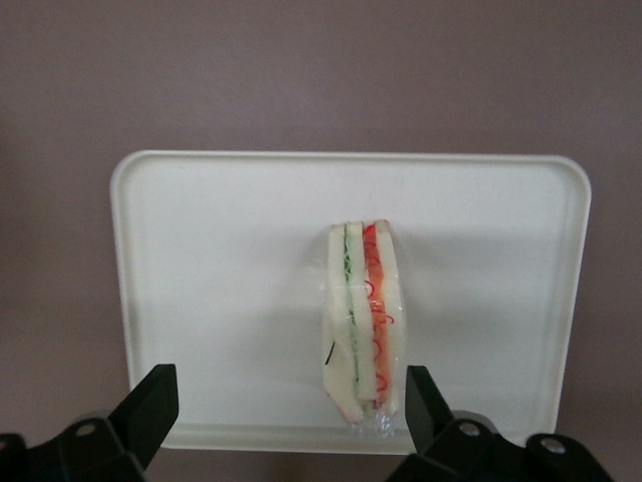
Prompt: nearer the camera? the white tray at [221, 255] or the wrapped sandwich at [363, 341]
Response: wrapped sandwich

